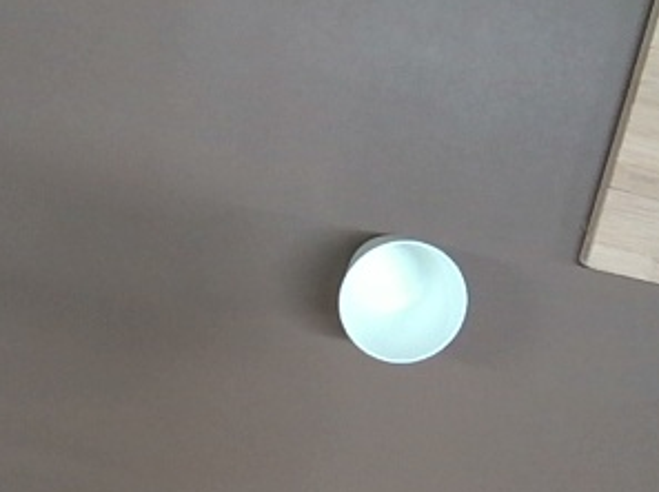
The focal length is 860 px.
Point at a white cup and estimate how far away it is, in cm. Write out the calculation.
Location: (402, 291)
Edge pixels: (383, 361), (422, 243)
Size in pixels = √((422 - 383)² + (361 - 243)²) = 124 px
Actual size ≈ 8.1 cm
Distance = focal length × actual size / size in pixels = 860 × 8.1 / 124 = 56.2 cm
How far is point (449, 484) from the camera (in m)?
0.63
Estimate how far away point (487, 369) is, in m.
0.61
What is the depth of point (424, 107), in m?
0.58
